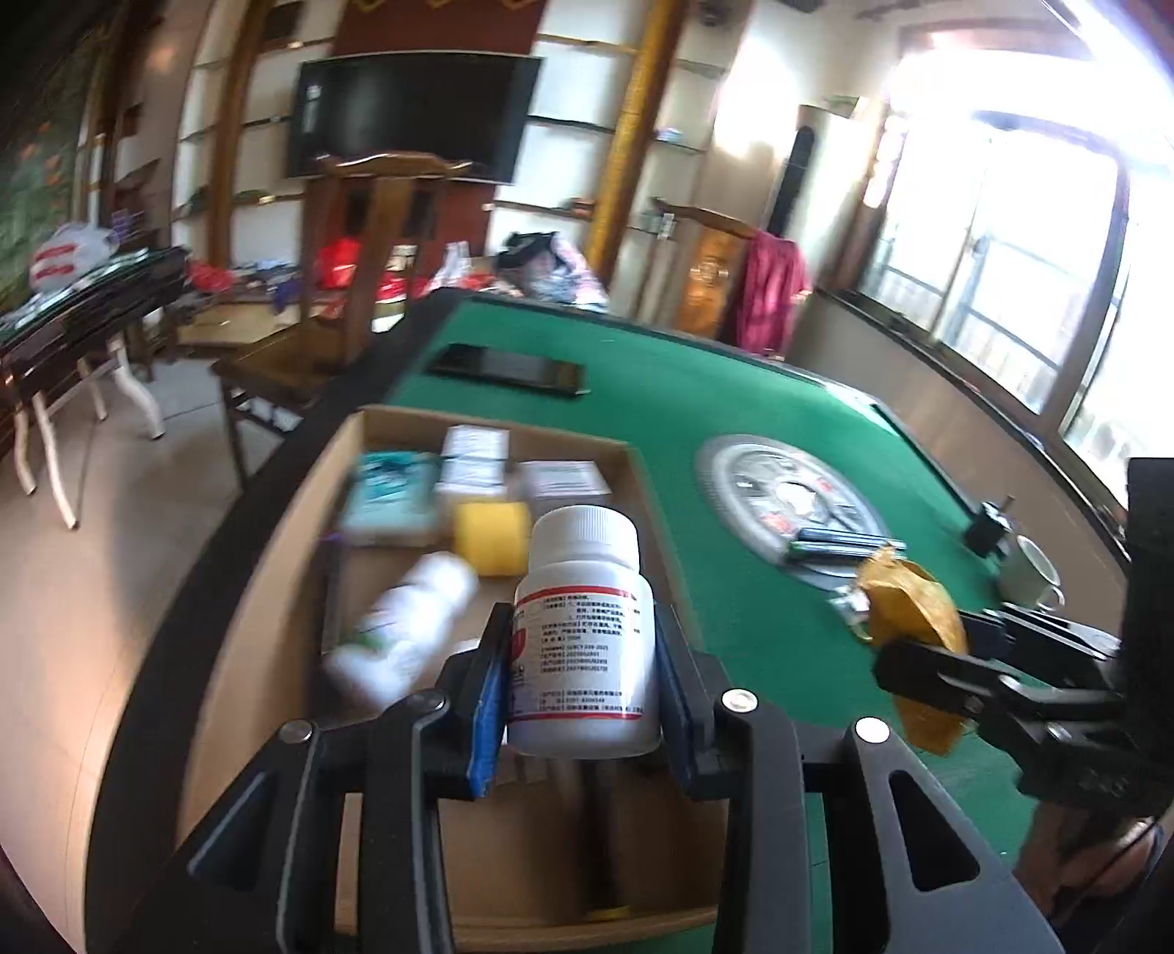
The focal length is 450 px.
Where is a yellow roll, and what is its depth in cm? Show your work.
Pixel: (491, 538)
Edge pixels: (491, 500), (491, 577)
Size in pixels = 577 - 500 = 77 px
Actual size ≈ 4.0 cm
Depth = focal length · actual size / size in pixels = 450 · 4.0 / 77 = 23.4 cm
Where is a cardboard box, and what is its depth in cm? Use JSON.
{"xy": [630, 470], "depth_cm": 30.8}
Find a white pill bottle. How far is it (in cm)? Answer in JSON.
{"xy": [584, 632], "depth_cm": 9.1}
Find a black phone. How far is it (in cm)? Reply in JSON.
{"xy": [511, 369], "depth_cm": 44.5}
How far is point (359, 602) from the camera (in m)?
0.21
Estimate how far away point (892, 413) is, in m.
0.74
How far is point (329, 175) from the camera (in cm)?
49.9
